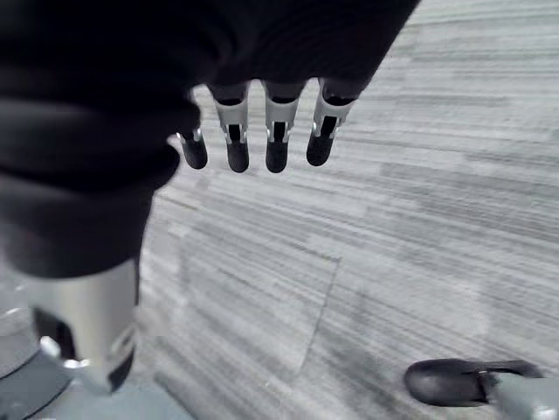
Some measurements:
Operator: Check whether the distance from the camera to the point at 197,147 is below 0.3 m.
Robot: Yes.
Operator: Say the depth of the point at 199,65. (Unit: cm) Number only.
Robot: 6.1
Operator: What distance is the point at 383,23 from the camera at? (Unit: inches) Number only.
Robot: 2.8
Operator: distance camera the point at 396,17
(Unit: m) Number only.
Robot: 0.069
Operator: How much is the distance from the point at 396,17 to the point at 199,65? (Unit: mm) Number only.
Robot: 51
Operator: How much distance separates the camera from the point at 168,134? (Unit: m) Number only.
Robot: 0.066
